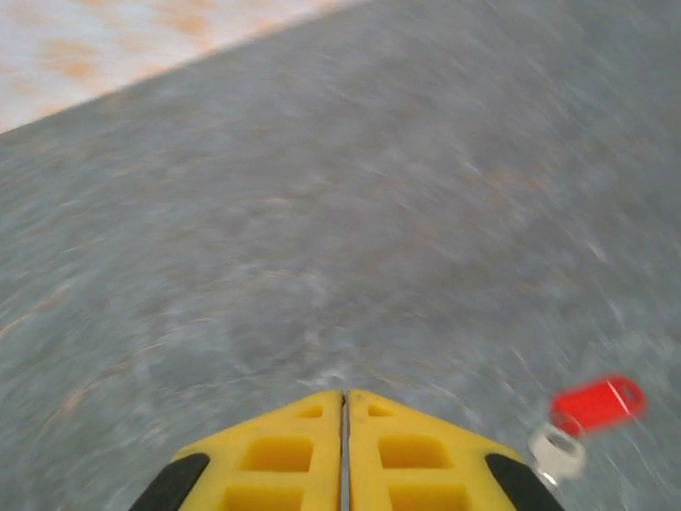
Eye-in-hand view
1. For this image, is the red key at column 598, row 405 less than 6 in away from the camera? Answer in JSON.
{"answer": false}
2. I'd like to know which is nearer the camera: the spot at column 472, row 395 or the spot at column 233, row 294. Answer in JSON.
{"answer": "spot at column 472, row 395"}
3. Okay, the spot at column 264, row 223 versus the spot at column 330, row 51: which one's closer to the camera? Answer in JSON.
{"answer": "spot at column 264, row 223"}
